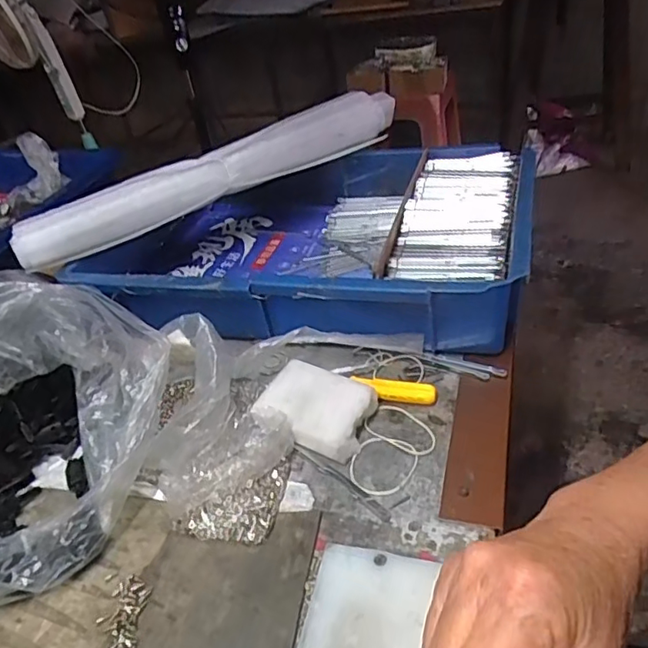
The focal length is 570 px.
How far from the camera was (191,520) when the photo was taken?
0.382 m

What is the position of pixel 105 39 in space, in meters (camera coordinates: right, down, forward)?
(-0.707, -0.922, 1.848)

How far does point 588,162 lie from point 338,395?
1.859m

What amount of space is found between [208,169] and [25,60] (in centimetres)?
133.3

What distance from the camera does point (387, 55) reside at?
61.64 inches

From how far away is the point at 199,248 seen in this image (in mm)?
679

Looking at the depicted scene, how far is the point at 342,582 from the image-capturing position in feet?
1.080

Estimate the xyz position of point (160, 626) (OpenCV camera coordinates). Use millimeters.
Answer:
(-95, 177, 333)

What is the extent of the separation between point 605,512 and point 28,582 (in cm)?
33.2

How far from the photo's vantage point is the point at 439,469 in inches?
15.37

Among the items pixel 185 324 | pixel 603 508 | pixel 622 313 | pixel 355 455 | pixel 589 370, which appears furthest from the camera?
pixel 622 313

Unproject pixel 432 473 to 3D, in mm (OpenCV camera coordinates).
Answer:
(74, 102, 388)

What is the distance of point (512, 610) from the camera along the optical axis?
197 mm

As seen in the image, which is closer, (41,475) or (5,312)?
(5,312)

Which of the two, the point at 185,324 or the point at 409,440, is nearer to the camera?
the point at 409,440

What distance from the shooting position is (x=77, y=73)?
198.4 centimetres

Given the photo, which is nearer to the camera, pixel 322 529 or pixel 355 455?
pixel 322 529

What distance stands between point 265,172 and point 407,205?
0.165 m

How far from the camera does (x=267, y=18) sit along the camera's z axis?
5.617 ft

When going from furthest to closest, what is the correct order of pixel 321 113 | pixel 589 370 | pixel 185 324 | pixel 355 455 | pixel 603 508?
1. pixel 589 370
2. pixel 321 113
3. pixel 185 324
4. pixel 355 455
5. pixel 603 508

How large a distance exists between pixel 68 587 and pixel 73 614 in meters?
0.020

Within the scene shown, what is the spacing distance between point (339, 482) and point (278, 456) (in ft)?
0.152

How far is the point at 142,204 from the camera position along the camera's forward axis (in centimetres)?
54.3
